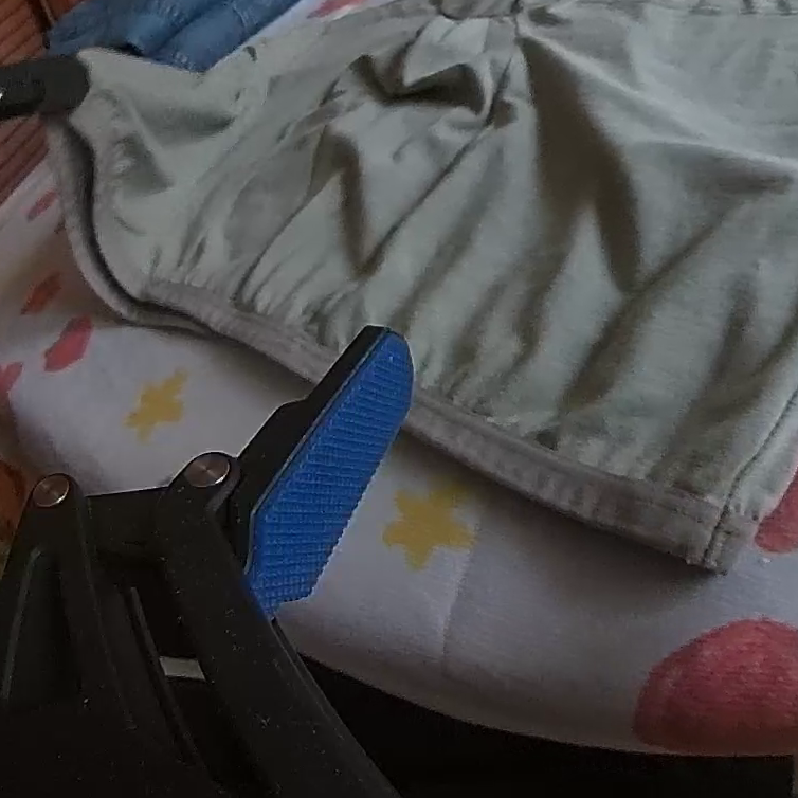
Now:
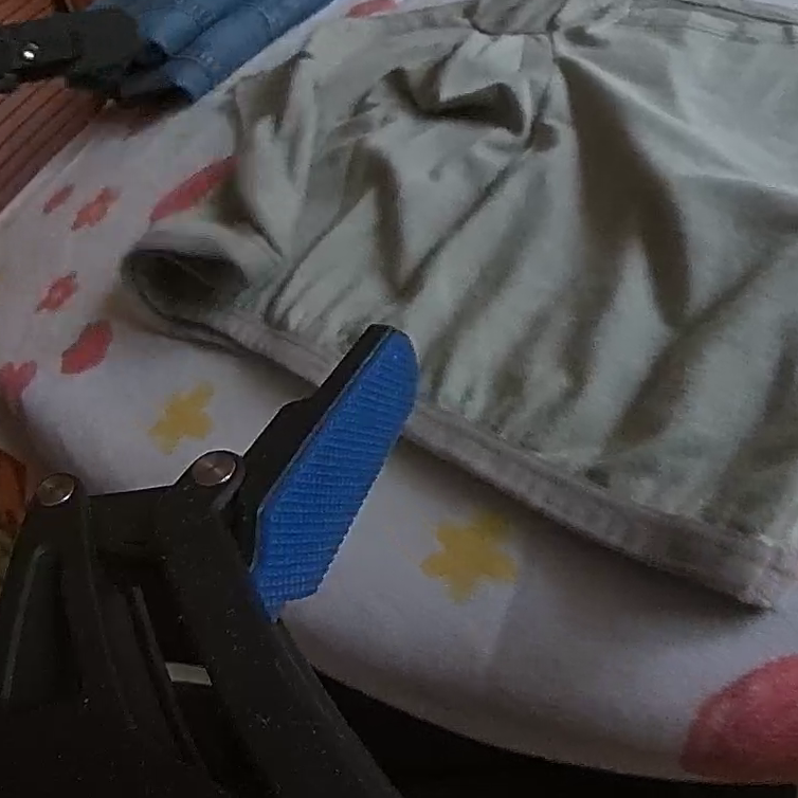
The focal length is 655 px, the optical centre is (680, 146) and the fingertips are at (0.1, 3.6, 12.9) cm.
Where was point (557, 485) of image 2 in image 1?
[508, 450]
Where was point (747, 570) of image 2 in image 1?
[695, 532]
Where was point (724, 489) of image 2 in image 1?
[672, 449]
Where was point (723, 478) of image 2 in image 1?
[671, 439]
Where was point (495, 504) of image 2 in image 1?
[450, 471]
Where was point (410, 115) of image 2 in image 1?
[376, 101]
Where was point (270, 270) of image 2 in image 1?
[240, 256]
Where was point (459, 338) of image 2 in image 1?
[417, 311]
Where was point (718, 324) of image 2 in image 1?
[666, 286]
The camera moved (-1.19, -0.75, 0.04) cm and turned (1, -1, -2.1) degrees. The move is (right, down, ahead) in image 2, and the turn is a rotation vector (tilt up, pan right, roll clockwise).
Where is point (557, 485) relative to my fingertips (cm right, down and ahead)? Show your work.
Same point in image 1: (508, 450)
Lens distortion: too large to triangulate
Depth ~ 13.8 cm
Right of the camera ~ -2.9 cm
Down from the camera ~ 8.0 cm
From the fingertips = (right, down, depth) - fingertips = (-2.9, 8.0, 13.8) - (0.1, 3.6, 12.9) = (-3.0, 4.4, 0.9) cm
Would the fingertips close on that exact spot? no
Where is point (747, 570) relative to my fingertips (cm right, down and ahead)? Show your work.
Same point in image 1: (695, 532)
Lens distortion: too large to triangulate
Depth ~ 11.3 cm
Right of the camera ~ 1.4 cm
Down from the camera ~ 8.7 cm
From the fingertips = (right, down, depth) - fingertips = (1.4, 8.7, 11.3) - (0.1, 3.6, 12.9) = (1.3, 5.1, -1.6) cm
Would the fingertips close on that exact spot? no
